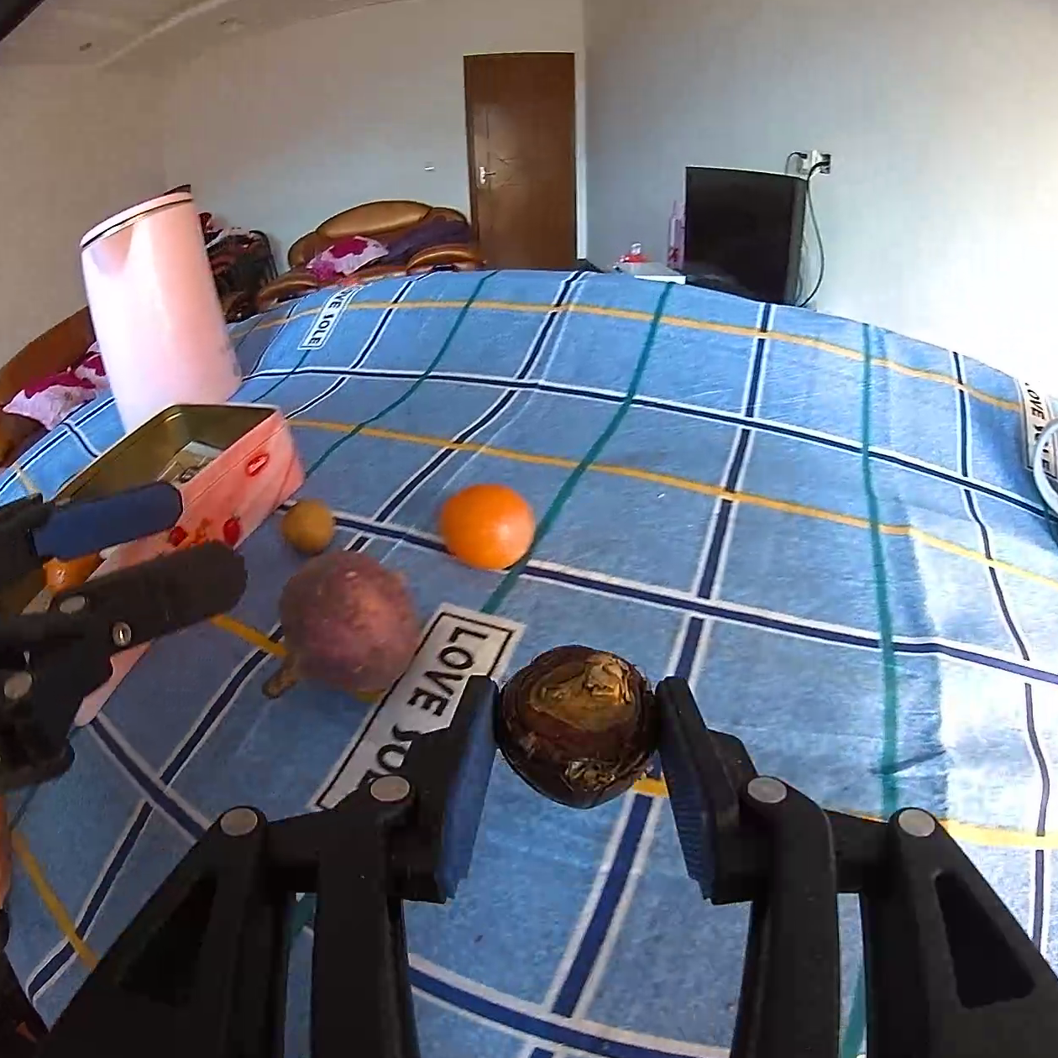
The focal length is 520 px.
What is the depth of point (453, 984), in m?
0.099
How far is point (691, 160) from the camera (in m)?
1.867
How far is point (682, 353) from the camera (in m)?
0.331
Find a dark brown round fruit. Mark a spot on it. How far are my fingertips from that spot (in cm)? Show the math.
Where the fingertips would meet: pixel (577, 699), depth ~ 12.9 cm
Dark brown round fruit: pixel (578, 721), depth ~ 10.4 cm
Forward = object depth - fingertip depth = 10.4 - 12.9 = -2.5 cm
Right of the fingertips ~ 0.0 cm
Down from the fingertips ~ -0.2 cm
Total distance = sqrt(forward**2 + right**2 + down**2) = sqrt((-2.5)**2 + 0.0**2 + (-0.2)**2) = 2.5 cm
